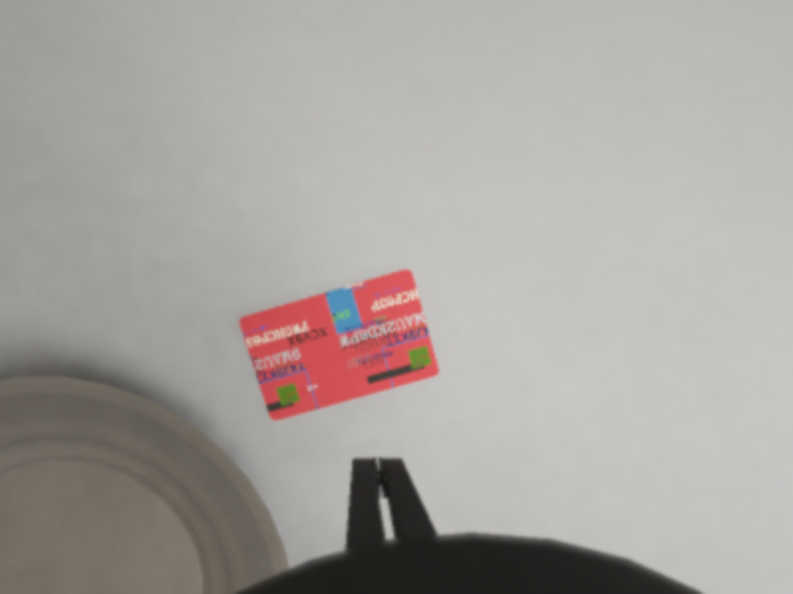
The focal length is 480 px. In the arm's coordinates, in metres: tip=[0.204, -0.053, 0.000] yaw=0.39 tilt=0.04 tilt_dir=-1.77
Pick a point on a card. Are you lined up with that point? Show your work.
Card: at (340, 344)
Where the gripper would land: (366, 372)
Error right in the picture ≈ -0.013 m
Error up in the picture ≈ 0.014 m
Picture right, in the arm's axes = (cos(yaw), sin(yaw)) = (cos(0.39), sin(0.39)) = (0.925, 0.380)
Picture up, in the arm's axes = (-sin(yaw), cos(yaw)) = (-0.380, 0.925)
Move = error right · picture right + error up · picture up = -0.013 · (0.925, 0.380) + 0.014 · (-0.380, 0.925) = (-0.017, 0.008) m
Goal = tip + move = (0.204, -0.053) + (-0.017, 0.008) = (0.187, -0.045) m
Length of the move = √((-0.017)² + 0.008²) = 0.019 m
Lined up (within 0.02 m)? 0.019 < 0.02, so yes
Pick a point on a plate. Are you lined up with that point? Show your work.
Plate: at (40, 531)
Where the gripper would land: (366, 372)
Error right in the picture ≈ -0.163 m
Error up in the picture ≈ -0.082 m
Picture right, in the arm's axes = (cos(yaw), sin(yaw)) = (cos(0.39), sin(0.39)) = (0.925, 0.380)
Picture up, in the arm's axes = (-sin(yaw), cos(yaw)) = (-0.380, 0.925)
Move = error right · picture right + error up · picture up = -0.163 · (0.925, 0.380) + (-0.082) · (-0.380, 0.925) = (-0.120, -0.138) m
Goal = tip + move = (0.204, -0.053) + (-0.120, -0.138) = (0.084, -0.191) m
Length of the move = √((-0.120)² + (-0.138)²) = 0.183 m
Lined up (within 0.02 m)? 0.183 ≥ 0.02, so no
